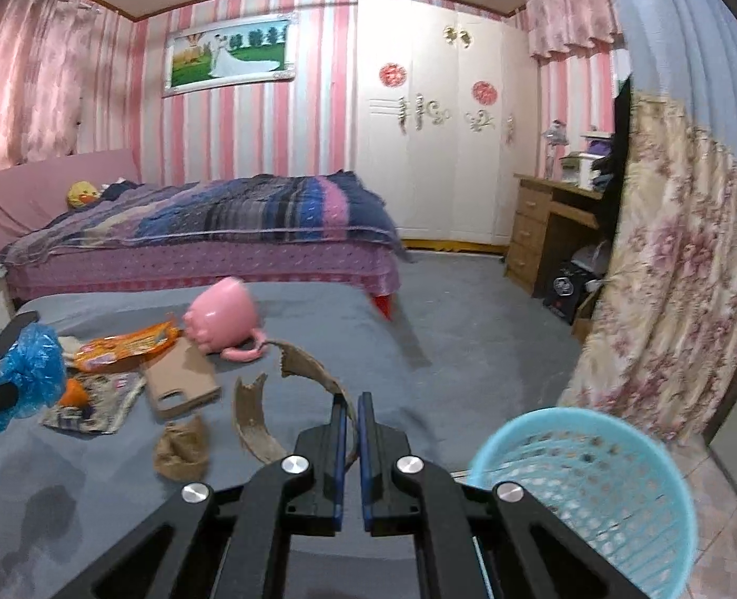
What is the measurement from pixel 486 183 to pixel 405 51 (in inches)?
49.67

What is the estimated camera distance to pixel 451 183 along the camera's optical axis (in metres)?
2.43

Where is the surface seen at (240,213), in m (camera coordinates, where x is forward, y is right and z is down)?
(1.085, -0.459, -0.318)

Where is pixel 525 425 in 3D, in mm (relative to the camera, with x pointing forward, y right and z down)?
(265, 151, 117)

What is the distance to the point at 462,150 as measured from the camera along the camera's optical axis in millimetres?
2323

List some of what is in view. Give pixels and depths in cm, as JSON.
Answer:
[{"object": "torn cardboard tube", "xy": [250, 409], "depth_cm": 14.0}, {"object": "basket", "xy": [585, 503], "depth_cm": 26.7}]

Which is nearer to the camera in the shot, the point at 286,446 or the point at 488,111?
the point at 286,446

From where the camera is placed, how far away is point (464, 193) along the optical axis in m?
2.47

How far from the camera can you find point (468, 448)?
2.744 ft

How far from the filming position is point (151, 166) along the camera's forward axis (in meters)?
2.54

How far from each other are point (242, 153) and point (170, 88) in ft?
3.66

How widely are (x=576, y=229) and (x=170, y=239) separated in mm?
2103

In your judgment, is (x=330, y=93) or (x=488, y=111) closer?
(x=488, y=111)

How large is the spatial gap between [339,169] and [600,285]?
2.38 metres

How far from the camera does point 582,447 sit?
27.3cm

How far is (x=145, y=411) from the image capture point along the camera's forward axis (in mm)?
246

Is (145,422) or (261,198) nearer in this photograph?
(145,422)

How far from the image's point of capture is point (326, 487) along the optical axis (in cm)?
7.1
